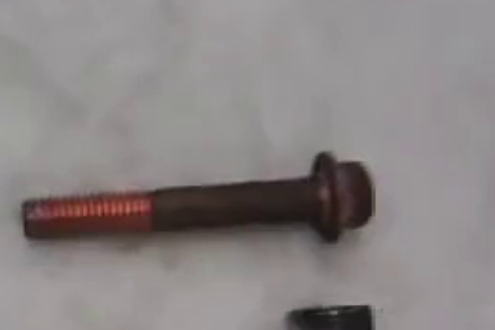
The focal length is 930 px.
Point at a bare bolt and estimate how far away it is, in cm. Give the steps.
Location: (332, 200)
Edges: (40, 197), (372, 197)
Size in the image = 372 − 40 = 332 px
Real size ≈ 7.1 cm
Distance from the camera = focal length × real size ÷ size in the image = 930 × 7.1 ÷ 332 = 19.9 cm
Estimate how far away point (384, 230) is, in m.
0.214
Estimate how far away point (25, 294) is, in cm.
19.5
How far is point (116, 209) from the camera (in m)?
0.193
